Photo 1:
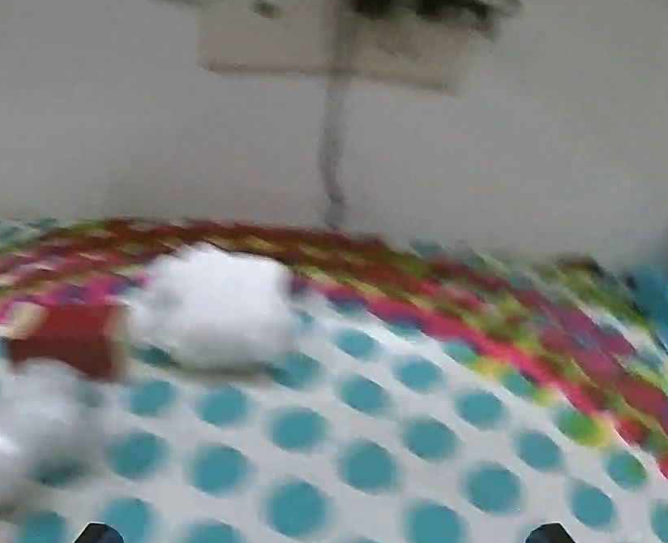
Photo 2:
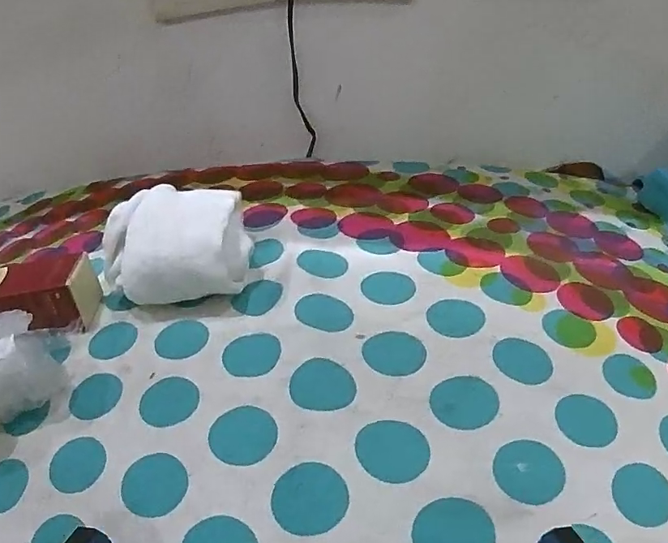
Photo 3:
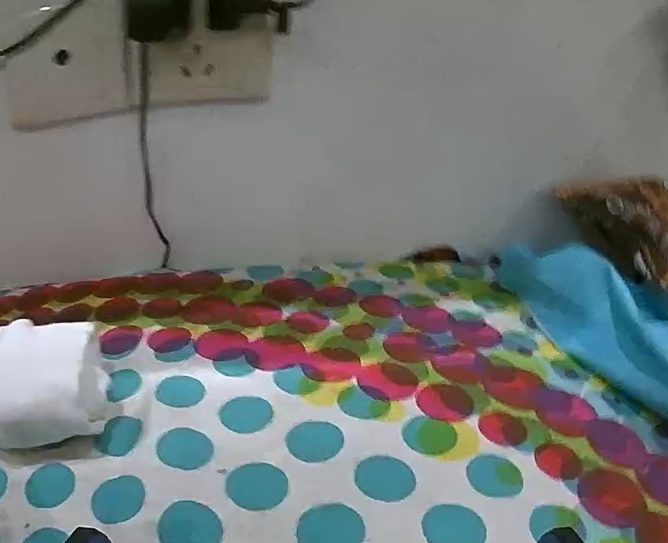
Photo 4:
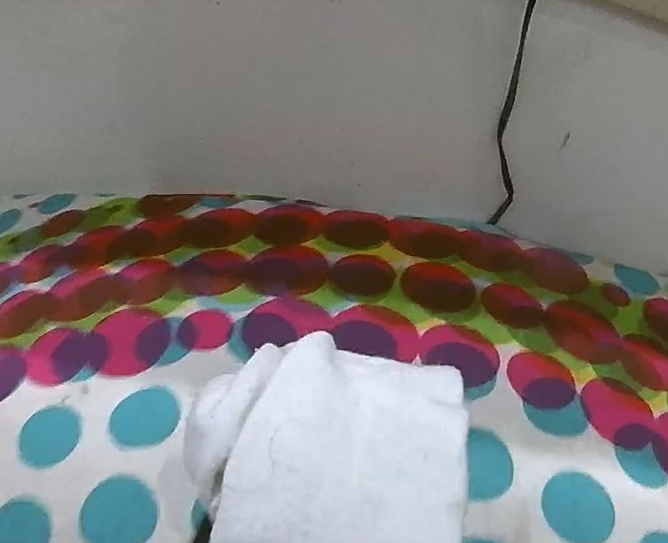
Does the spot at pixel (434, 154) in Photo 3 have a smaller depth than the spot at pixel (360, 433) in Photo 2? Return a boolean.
false

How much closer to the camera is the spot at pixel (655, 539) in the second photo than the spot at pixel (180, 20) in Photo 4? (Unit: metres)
0.088 meters

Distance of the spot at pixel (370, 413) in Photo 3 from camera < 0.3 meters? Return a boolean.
true

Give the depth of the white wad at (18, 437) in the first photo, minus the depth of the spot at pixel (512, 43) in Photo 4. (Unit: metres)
-0.039 meters

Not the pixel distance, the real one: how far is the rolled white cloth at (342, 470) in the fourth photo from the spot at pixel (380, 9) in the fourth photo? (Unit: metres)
0.175 meters

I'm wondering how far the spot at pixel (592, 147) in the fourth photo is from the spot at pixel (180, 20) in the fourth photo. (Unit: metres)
0.188 meters

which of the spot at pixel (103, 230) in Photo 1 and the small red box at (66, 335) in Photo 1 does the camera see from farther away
the spot at pixel (103, 230) in Photo 1

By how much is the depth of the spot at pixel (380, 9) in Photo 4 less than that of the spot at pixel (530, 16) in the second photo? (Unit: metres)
0.095 meters

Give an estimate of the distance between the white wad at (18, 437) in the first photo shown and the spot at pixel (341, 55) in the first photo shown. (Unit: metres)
0.284 meters

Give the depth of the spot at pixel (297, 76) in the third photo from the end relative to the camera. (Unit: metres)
0.325 meters

